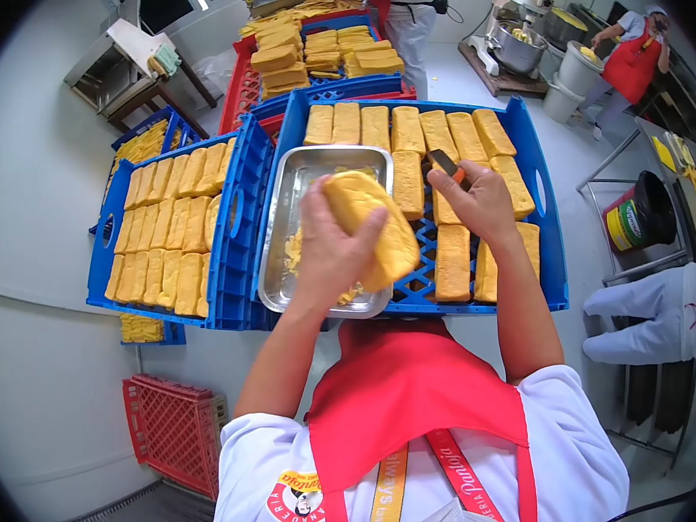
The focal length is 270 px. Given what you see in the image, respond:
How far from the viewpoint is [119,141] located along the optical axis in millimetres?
1286

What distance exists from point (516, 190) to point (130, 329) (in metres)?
2.00

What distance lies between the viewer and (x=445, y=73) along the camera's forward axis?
5.500ft

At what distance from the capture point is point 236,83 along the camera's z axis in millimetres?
897

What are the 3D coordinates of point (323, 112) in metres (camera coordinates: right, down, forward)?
(-0.058, -0.349, 0.557)

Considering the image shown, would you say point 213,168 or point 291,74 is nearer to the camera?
point 213,168

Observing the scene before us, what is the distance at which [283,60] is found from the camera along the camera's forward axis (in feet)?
2.00

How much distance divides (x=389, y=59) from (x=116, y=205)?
972 mm

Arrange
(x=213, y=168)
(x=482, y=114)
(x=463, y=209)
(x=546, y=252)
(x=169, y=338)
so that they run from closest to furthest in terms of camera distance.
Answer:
(x=463, y=209), (x=546, y=252), (x=482, y=114), (x=213, y=168), (x=169, y=338)

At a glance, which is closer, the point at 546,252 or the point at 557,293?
the point at 557,293

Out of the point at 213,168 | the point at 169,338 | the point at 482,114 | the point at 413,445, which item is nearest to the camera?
the point at 413,445

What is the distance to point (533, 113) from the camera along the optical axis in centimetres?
177.3

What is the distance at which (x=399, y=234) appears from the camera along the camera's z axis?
0.31m

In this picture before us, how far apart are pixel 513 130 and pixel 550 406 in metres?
0.60

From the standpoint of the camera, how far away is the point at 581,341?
1147 mm

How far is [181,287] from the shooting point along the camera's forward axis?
1.650ft

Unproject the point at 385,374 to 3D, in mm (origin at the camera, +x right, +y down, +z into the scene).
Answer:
(45, 140, 307)

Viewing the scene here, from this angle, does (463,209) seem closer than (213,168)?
Yes

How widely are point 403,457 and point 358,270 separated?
0.19m

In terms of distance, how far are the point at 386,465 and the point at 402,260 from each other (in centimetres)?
21.7

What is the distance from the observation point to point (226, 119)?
2.642 feet

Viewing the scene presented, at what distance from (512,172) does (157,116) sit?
211.8cm

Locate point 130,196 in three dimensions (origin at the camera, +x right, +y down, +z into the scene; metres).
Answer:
(-0.669, -0.205, 0.602)
